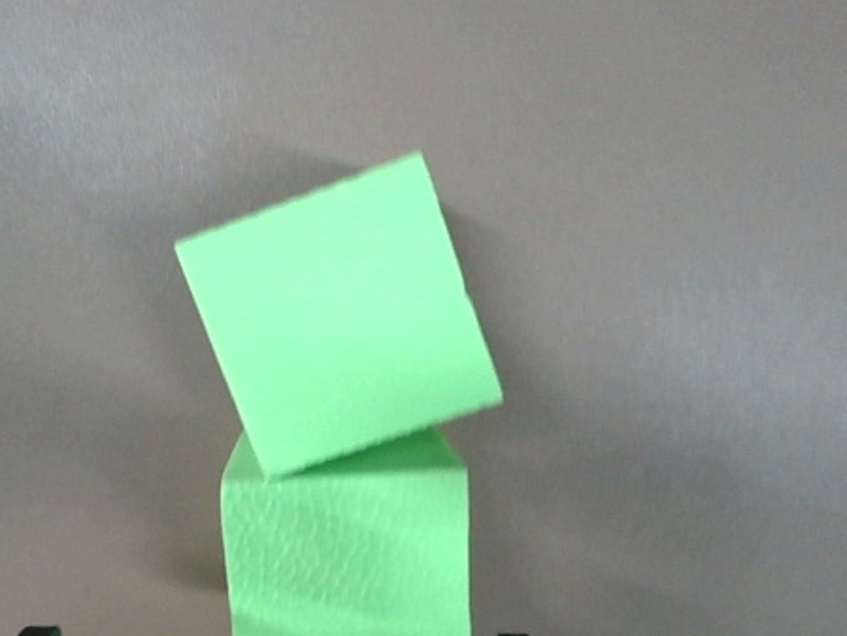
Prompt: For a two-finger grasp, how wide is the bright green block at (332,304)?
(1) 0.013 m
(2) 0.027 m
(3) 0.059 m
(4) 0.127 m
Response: 3

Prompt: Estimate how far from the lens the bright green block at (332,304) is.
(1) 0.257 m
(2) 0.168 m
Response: 2

